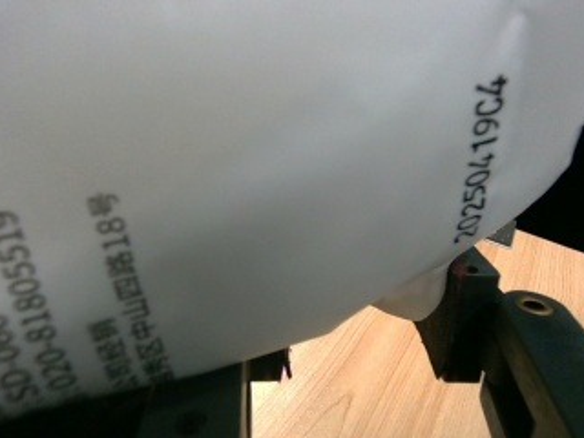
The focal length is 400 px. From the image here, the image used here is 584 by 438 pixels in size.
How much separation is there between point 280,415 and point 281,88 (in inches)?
7.09

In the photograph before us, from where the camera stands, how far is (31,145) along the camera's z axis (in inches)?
1.67

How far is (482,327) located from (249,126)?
62 mm

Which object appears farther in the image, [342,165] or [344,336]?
[344,336]

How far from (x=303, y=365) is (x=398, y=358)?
54 mm

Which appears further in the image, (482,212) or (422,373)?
(422,373)

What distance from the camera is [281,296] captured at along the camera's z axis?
5.7 cm

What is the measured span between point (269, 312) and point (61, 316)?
2.6cm

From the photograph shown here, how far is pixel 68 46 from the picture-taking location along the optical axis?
0.04m

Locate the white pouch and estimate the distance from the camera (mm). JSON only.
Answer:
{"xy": [225, 156], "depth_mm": 46}

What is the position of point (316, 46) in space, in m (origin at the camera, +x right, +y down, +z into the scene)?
(0.003, -0.019, 0.044)

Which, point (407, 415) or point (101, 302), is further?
point (407, 415)

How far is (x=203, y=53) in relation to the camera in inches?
1.67

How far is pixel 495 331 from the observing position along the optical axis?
7.3 cm

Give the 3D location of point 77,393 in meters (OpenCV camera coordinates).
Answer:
(-0.030, 0.024, 0.056)

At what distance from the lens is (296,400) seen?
19.5 cm

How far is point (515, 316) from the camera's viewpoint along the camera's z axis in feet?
0.22

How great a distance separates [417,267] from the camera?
62mm
